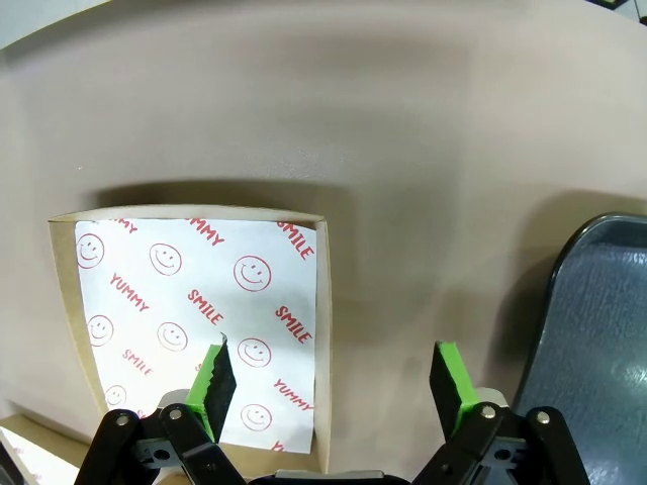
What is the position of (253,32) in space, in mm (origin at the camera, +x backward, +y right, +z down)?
(-131, -31, -90)

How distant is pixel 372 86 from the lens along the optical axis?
135mm

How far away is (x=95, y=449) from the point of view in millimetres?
70

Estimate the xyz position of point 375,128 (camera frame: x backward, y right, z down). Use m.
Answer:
(-0.140, 0.019, -0.049)

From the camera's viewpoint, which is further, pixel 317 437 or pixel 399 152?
pixel 317 437

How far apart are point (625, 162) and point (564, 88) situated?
49mm

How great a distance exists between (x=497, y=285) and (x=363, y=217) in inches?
2.76

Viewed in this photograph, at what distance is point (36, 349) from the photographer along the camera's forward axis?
0.646 ft

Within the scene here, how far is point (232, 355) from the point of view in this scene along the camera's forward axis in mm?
178

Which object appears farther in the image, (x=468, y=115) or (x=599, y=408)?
(x=599, y=408)

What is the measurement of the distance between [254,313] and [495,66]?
0.505ft

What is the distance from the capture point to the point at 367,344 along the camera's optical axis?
0.560 feet

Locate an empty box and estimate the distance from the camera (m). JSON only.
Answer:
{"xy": [192, 288], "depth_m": 0.165}

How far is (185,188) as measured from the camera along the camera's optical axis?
0.505ft

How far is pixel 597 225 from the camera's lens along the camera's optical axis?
118 mm

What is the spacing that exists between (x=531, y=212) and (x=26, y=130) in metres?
0.26

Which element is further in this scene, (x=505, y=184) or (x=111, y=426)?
(x=505, y=184)

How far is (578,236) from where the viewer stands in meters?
0.12
